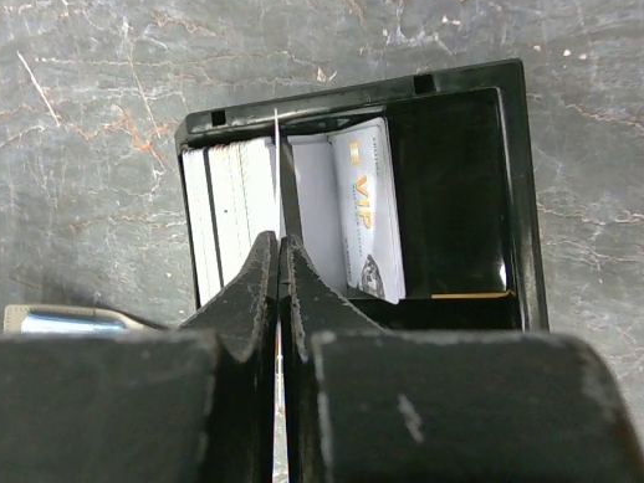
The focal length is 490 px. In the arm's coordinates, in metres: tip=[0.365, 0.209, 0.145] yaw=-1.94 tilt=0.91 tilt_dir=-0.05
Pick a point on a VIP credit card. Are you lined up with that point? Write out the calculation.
VIP credit card: pixel (363, 160)
Spot straight below the gripper: (359, 212)
Gap right in the picture ≈ 0.003 m
Gap up in the picture ≈ 0.027 m
Picture right, in the arm's axes = (cos(yaw), sin(yaw)) = (cos(-1.94), sin(-1.94)) = (-0.361, -0.933)
Picture up, in the arm's axes = (-sin(yaw), cos(yaw)) = (0.933, -0.361)
Move = gap right · picture right + gap up · picture up = 0.003 · (-0.361, -0.933) + 0.027 · (0.933, -0.361) = (0.024, -0.013) m
New position = tip + move = (0.365, 0.209) + (0.024, -0.013) = (0.389, 0.196) m
Length of the move = √(0.024² + (-0.013)²) = 0.027 m
Lined up (within 0.02 m)? 0.027 ≥ 0.02, so no
